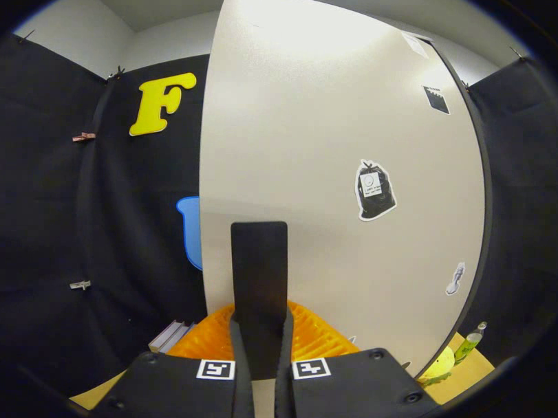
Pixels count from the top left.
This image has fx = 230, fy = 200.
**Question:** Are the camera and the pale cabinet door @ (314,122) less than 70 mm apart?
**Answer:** no

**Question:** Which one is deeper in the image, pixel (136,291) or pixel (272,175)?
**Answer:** pixel (136,291)

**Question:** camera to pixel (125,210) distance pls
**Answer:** 705 mm

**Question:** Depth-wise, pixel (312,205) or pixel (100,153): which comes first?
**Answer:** pixel (312,205)

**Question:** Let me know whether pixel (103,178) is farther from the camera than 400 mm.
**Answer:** yes

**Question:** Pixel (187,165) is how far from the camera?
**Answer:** 727 mm

